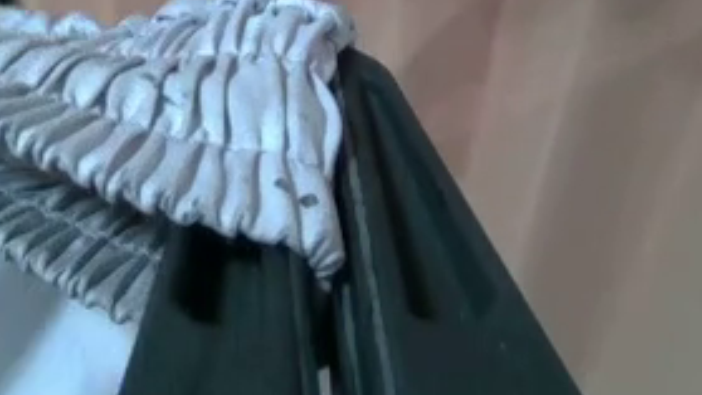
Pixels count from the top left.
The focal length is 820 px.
- the point at (547, 189) camera distance: 0.866 m.
- sensor-to-point at (645, 368) distance: 0.909 m.
- camera depth of the point at (494, 6): 0.796 m.
- point-to-point distance the point at (637, 245)–the point at (663, 220): 0.038 m.
- range to the point at (451, 96): 0.862 m.
- range to the point at (637, 245): 0.849 m.
